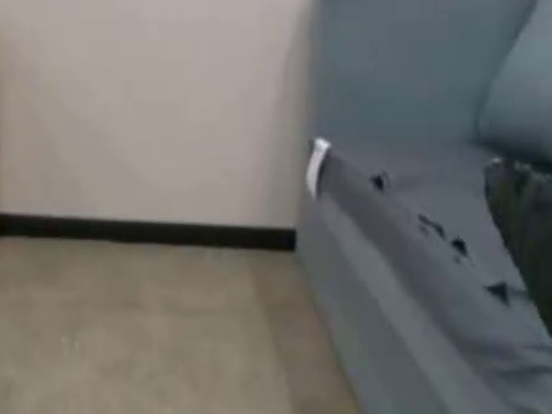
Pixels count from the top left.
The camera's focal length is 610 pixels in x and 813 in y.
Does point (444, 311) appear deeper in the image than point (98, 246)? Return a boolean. false
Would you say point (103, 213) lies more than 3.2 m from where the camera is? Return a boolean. false
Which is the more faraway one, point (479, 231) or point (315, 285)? point (315, 285)
